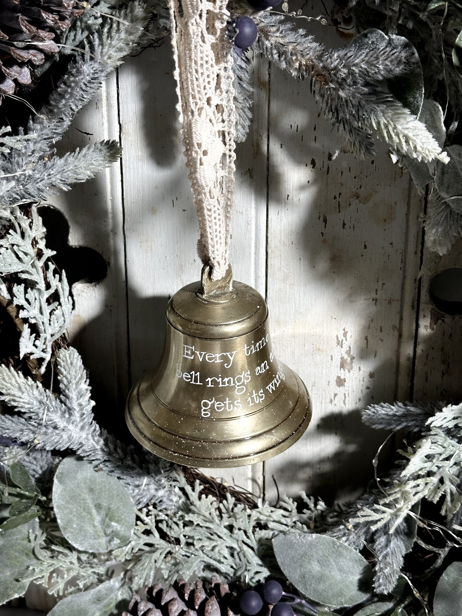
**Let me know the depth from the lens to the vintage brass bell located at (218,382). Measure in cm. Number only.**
40

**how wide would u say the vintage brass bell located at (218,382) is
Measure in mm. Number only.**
92

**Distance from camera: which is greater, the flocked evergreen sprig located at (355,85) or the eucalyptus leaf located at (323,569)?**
eucalyptus leaf

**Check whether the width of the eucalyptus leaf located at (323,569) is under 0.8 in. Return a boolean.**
false

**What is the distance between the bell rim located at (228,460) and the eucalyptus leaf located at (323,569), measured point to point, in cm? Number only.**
9

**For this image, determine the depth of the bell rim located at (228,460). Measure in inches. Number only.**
15

